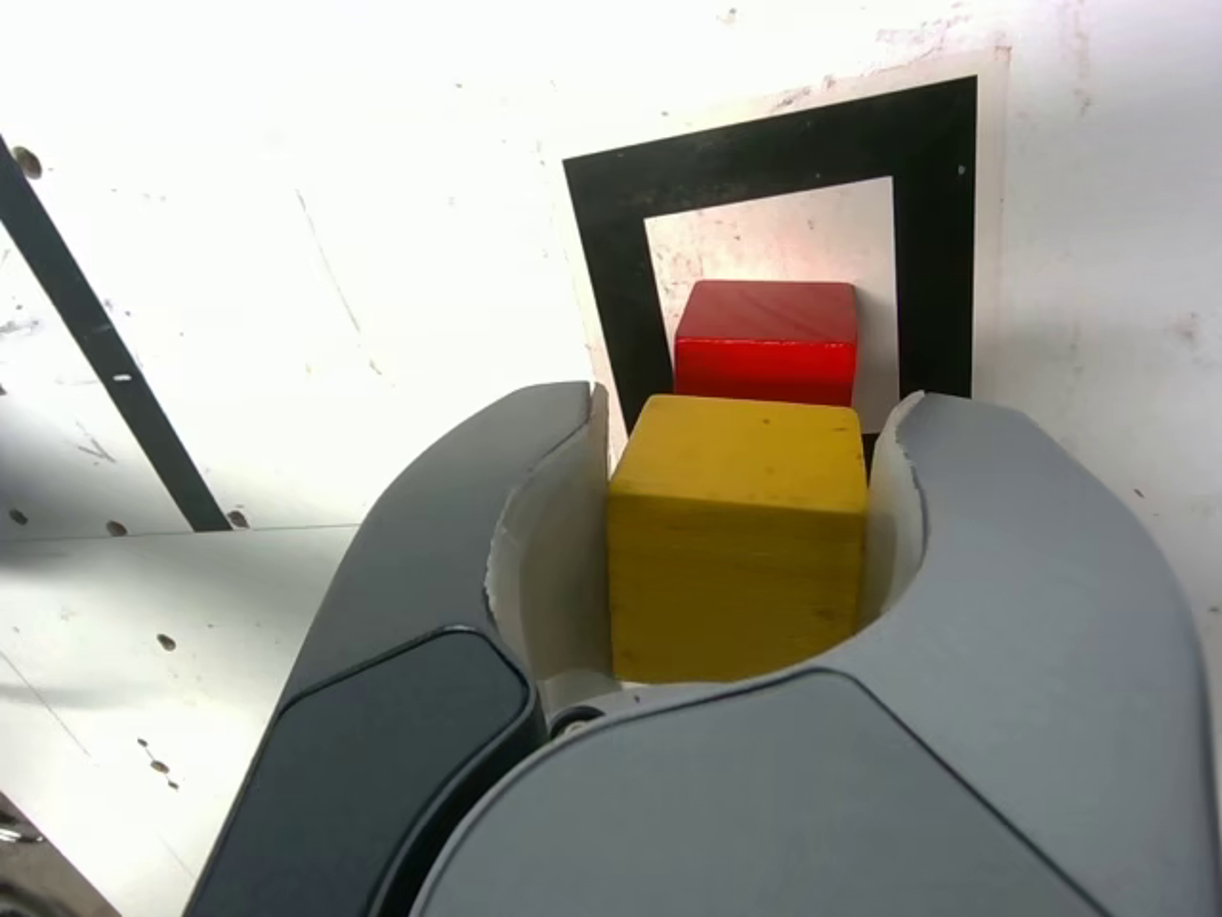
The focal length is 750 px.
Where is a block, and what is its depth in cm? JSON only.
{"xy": [753, 339], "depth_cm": 16.6}
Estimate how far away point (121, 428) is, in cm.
27.8
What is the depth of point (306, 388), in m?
0.25
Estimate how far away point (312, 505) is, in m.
0.28
